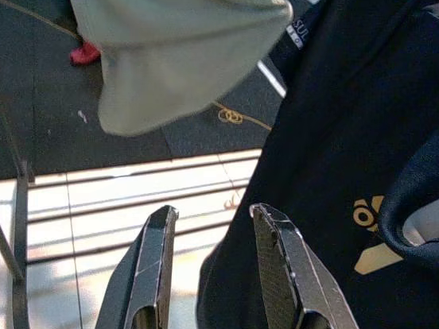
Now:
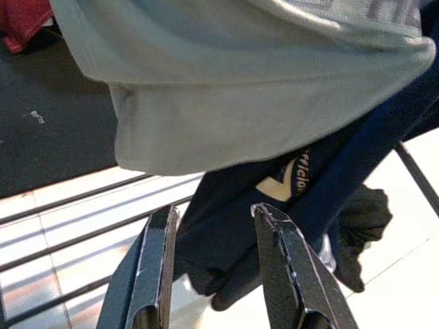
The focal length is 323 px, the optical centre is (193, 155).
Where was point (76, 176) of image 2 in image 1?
[105, 166]
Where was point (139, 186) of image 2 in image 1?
[157, 182]
